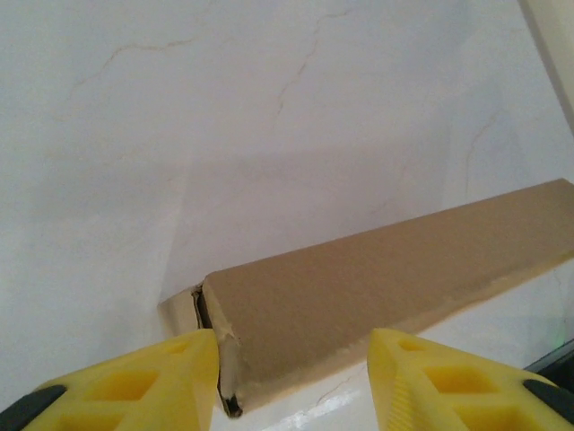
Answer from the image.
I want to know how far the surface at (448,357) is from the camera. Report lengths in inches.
The depth is 2.8in.

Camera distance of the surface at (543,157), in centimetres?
About 54.8cm from the camera.

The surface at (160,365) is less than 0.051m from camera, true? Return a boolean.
False

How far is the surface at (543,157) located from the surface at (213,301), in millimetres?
They're about 607mm apart.

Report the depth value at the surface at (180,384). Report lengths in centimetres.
6.6cm from the camera.

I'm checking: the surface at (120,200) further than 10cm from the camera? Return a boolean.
True

